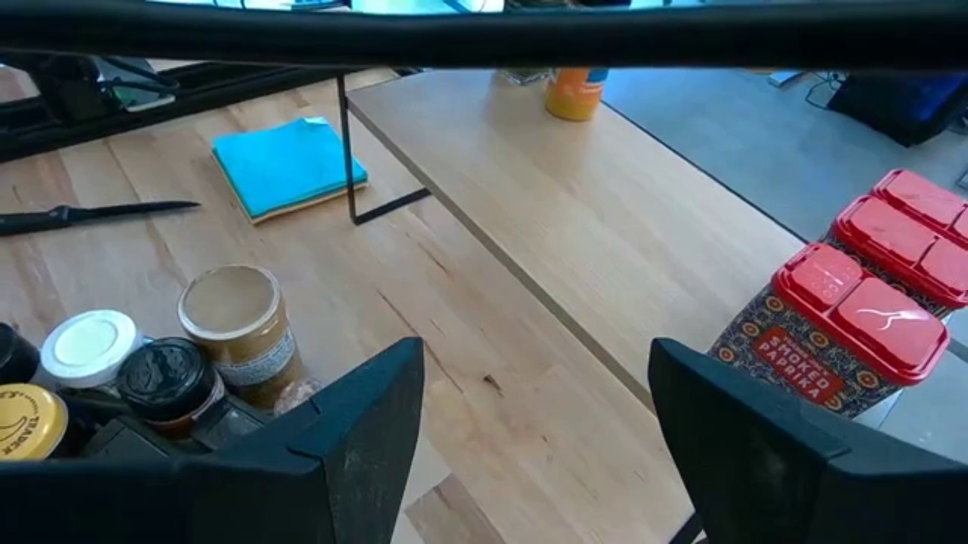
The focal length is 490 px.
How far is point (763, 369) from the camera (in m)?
0.241
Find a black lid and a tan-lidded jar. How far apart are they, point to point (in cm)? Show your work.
Black lid: pixel (167, 375), depth ≈ 27.2 cm
Tan-lidded jar: pixel (233, 318), depth ≈ 29.7 cm
Gap across the image ≈ 3.9 cm
Depth gap = 29.7 - 27.2 = 2.5 cm
Straight-line distance = √(gap across the image² + depth gap²) = √(3.9² + 2.5²) = 4.6 cm
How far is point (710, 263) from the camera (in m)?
0.332
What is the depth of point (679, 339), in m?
0.288
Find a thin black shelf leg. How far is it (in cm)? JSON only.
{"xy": [409, 198], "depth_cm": 54.4}
